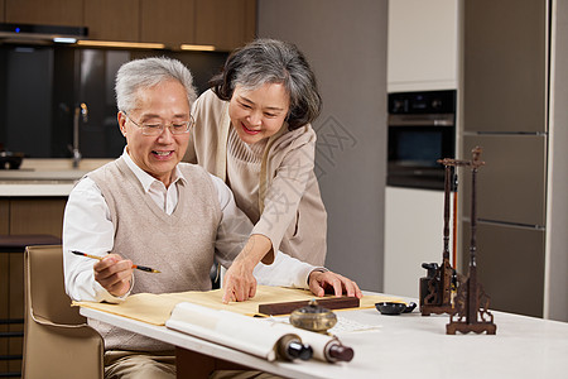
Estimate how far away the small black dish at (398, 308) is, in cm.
214.8
